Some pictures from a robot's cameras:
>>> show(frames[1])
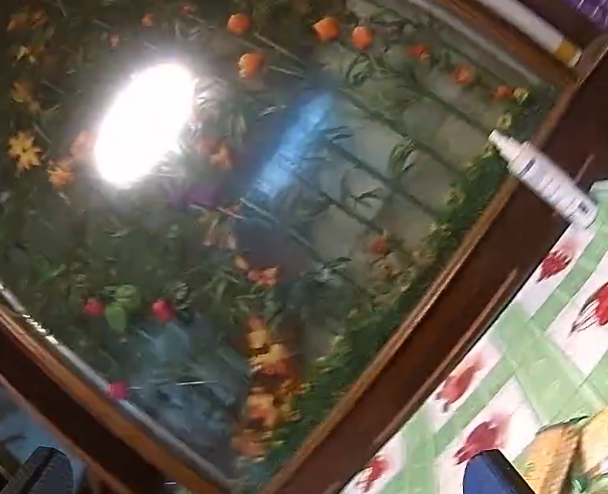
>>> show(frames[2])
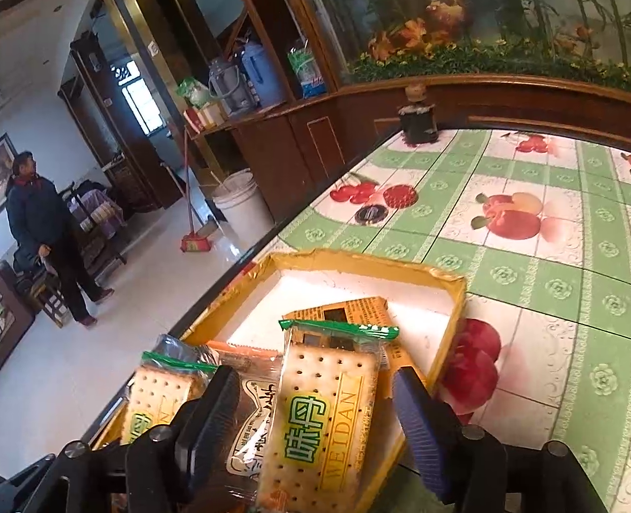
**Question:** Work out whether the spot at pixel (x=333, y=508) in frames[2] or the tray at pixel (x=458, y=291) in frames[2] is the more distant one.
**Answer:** The tray at pixel (x=458, y=291) in frames[2].

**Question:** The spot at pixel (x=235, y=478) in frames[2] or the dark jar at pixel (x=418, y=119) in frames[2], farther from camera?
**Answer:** The dark jar at pixel (x=418, y=119) in frames[2].

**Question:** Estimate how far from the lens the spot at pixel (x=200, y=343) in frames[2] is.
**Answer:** 0.24 m.

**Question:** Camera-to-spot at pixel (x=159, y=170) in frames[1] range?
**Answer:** 1.48 m.

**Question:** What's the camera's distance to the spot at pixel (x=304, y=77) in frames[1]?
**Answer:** 1.41 m.

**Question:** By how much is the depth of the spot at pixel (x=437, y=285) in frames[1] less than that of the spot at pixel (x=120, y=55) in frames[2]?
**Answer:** 2.13 m.

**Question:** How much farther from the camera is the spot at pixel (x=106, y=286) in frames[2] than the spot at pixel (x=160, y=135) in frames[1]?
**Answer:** 0.97 m.

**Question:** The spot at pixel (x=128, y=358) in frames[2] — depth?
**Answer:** 1.52 m.

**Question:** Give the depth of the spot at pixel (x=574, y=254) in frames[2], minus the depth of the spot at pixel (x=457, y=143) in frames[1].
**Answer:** -1.16 m.

